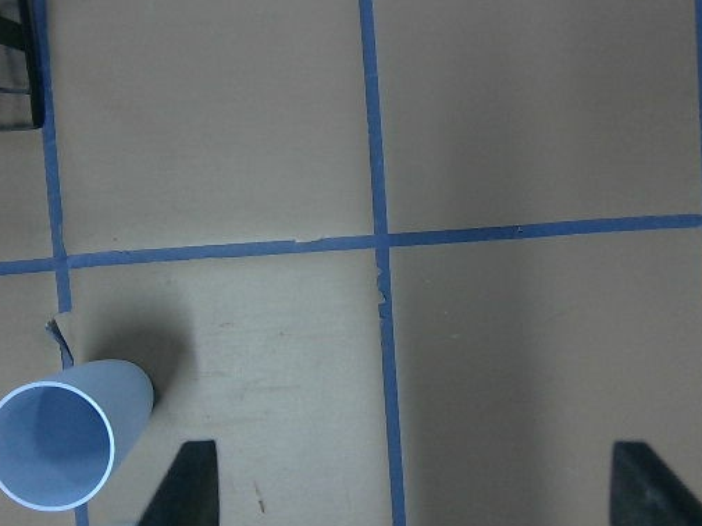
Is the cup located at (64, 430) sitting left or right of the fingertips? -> left
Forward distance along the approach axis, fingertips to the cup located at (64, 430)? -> 28.3 centimetres
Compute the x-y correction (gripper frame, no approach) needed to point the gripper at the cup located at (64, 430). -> left by 22.4 centimetres; down by 12.1 centimetres
